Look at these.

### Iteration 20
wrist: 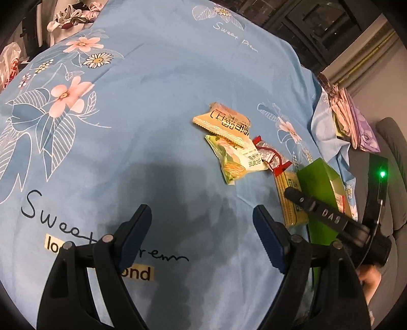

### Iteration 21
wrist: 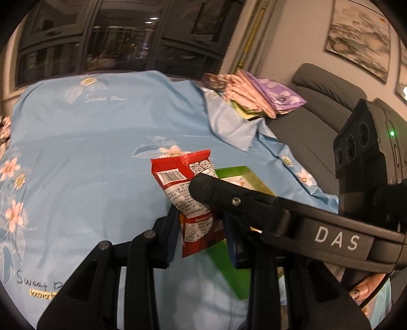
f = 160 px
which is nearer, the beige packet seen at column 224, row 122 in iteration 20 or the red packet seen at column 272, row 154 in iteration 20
beige packet
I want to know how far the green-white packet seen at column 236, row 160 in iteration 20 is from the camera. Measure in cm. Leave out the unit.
20.3
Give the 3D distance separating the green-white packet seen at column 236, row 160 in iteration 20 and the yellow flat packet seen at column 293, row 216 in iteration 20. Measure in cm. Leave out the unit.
13.9
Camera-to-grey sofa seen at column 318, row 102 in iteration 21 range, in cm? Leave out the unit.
71.2
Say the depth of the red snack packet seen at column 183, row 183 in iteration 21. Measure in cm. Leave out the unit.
10.7
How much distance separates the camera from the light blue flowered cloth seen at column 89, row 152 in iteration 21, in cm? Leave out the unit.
37.2
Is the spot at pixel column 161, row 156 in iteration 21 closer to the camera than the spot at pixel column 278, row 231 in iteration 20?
no
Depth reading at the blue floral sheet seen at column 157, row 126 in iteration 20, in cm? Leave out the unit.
19.3
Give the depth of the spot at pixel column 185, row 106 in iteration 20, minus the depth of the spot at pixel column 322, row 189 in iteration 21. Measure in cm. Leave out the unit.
-32.8
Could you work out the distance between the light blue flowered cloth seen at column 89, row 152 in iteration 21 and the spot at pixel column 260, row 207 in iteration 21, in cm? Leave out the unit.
48.1
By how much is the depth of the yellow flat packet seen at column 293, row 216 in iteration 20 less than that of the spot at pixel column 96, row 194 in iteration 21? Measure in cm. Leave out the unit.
6.7
